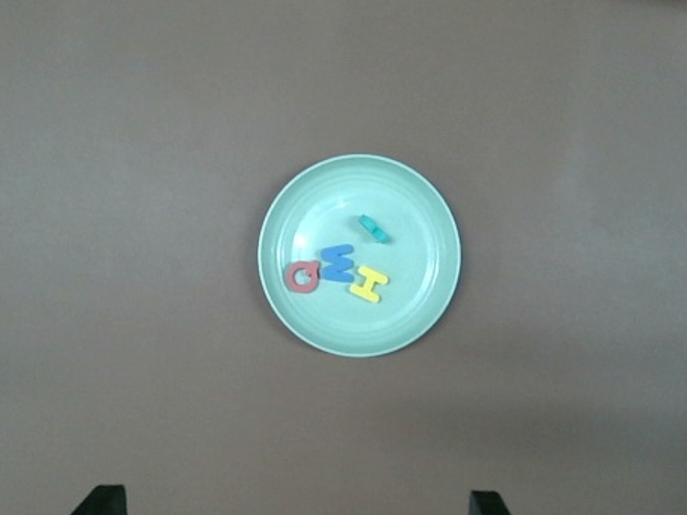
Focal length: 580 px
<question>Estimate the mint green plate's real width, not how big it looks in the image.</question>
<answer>20.0 cm.</answer>
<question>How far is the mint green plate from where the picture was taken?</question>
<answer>59.1 cm.</answer>
